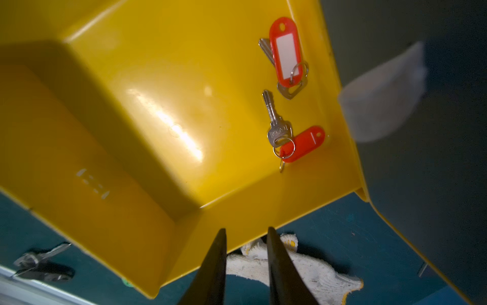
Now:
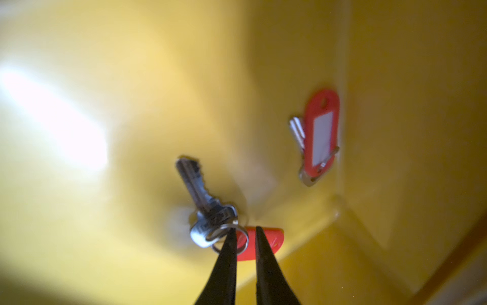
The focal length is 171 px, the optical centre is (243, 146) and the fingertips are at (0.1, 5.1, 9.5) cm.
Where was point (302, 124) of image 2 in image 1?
[269, 44]
